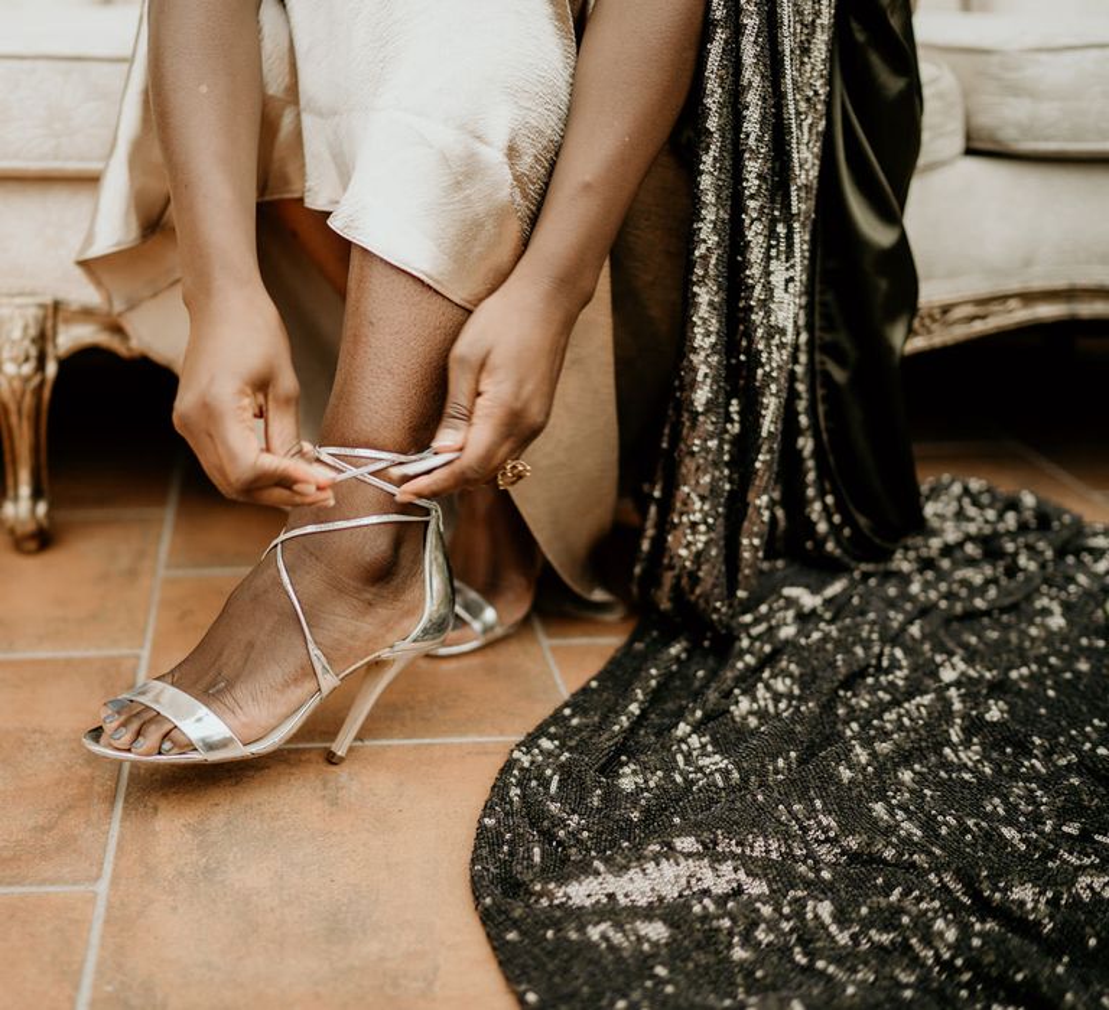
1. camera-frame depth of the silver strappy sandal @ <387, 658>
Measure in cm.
116.2 centimeters
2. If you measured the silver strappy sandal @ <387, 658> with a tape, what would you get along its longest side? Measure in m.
0.250 meters
